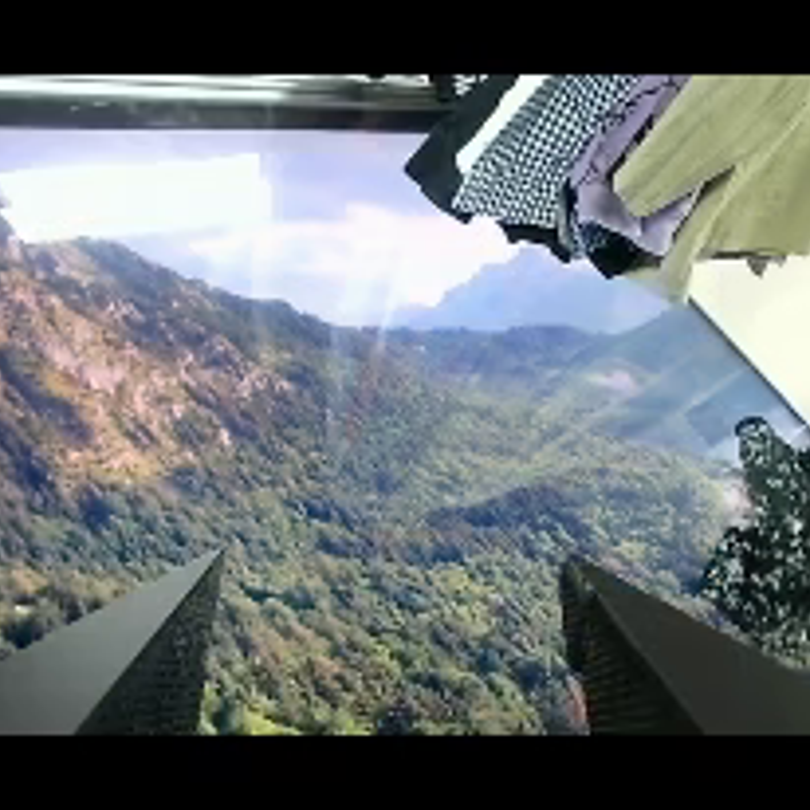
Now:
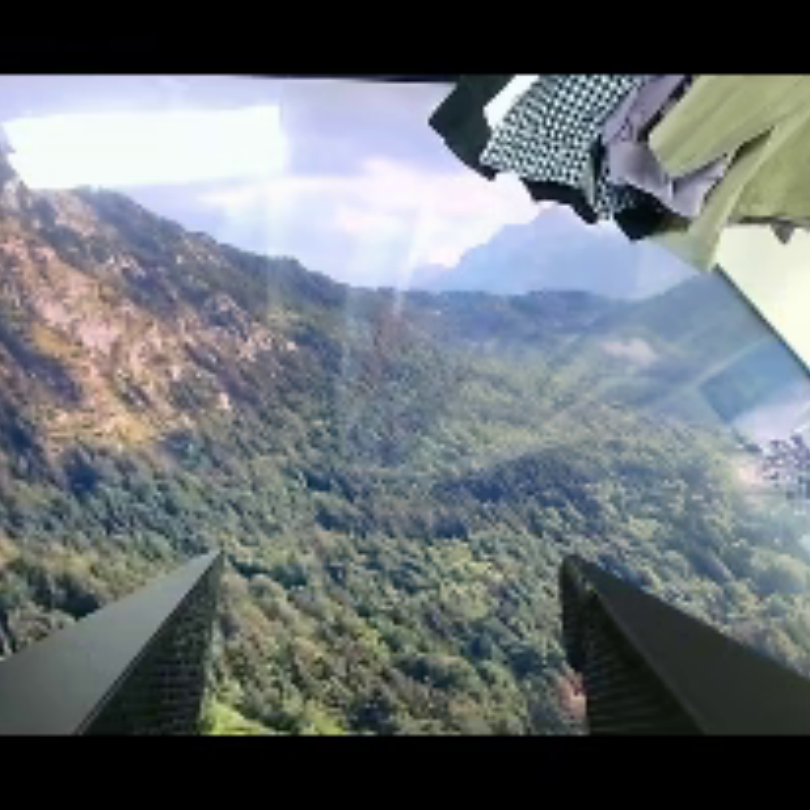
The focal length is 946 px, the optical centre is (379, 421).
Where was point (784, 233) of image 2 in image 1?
[758, 267]
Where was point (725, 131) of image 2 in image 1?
[687, 171]
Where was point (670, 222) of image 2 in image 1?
[643, 259]
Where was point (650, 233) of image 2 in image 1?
[624, 271]
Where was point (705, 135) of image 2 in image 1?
[673, 175]
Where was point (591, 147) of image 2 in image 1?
[561, 190]
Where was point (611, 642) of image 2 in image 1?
on the gripper
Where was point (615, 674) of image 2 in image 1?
on the gripper
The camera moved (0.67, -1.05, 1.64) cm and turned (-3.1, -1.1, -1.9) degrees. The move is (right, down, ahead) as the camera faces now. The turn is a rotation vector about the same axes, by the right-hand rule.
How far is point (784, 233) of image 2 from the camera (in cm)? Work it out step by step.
Match in image 1: (758, 267)
Lens distortion: small
Without the rotation = (758, 267) rotated by (3.1, 1.1, 1.9) degrees = (789, 226)
Parallax in y = 226 − 233 = -7 px, too small to triangulate
Depth ≈ 101.3 cm
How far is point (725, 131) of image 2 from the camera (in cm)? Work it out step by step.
Match in image 1: (687, 171)
Lens distortion: small
Without the rotation = (687, 171) rotated by (3.1, 1.1, 1.9) degrees = (721, 125)
Parallax in y = 125 − 131 = -6 px, too small to triangulate
Depth ≈ 75.9 cm
